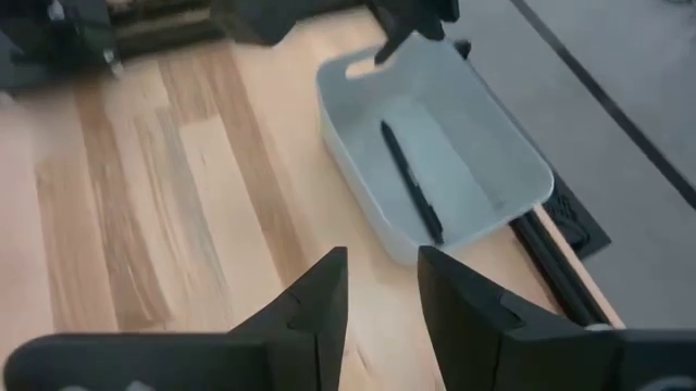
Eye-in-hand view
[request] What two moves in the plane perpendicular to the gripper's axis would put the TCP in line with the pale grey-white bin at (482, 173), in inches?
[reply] Right 4.8 inches / down 1.8 inches
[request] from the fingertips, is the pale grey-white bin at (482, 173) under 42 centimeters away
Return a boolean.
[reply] True
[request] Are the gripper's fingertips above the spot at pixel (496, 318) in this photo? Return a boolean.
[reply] True
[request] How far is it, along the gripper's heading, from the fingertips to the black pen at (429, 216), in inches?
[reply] 8.5 inches
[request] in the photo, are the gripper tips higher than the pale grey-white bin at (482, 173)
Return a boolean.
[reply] False
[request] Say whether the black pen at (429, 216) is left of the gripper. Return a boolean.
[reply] False
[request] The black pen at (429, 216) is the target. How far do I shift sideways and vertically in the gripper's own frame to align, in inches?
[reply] Right 2.5 inches / down 3.2 inches
